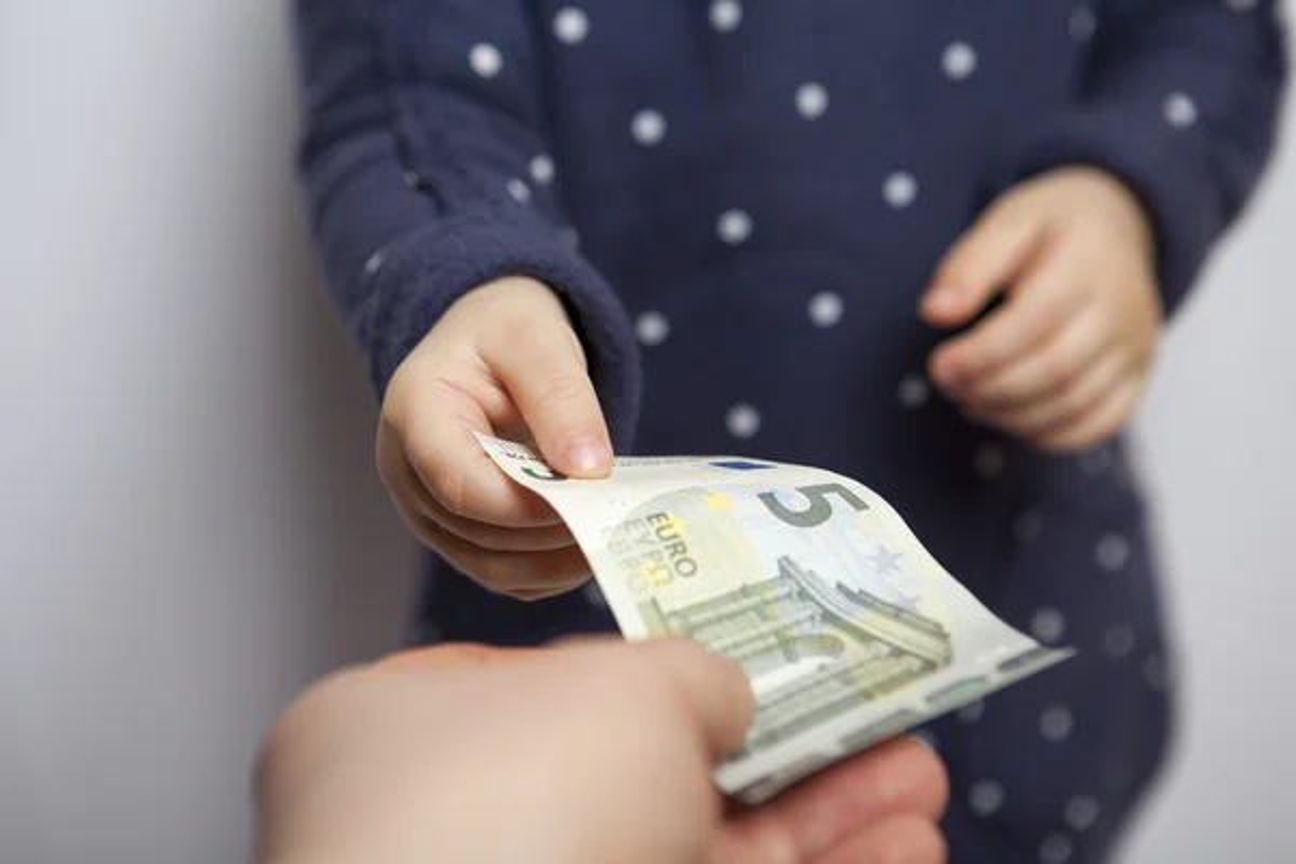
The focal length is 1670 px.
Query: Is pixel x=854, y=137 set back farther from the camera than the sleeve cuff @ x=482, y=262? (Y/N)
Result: Y
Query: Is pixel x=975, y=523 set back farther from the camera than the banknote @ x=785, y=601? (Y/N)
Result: Y
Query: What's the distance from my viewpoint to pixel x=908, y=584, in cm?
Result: 31.1 centimetres, roughly.
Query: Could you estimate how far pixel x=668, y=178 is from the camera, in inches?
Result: Close to 16.7 inches.
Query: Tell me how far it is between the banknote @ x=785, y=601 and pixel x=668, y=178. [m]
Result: Somewhere around 0.157 metres.
